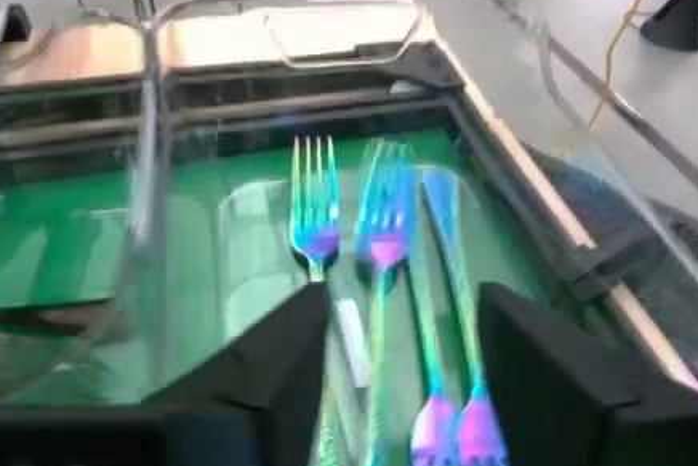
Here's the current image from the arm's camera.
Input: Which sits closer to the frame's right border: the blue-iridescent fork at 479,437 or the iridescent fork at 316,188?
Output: the blue-iridescent fork
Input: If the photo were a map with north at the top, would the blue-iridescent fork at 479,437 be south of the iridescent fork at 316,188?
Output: yes
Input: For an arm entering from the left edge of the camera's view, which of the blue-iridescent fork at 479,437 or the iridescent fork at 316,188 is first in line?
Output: the iridescent fork
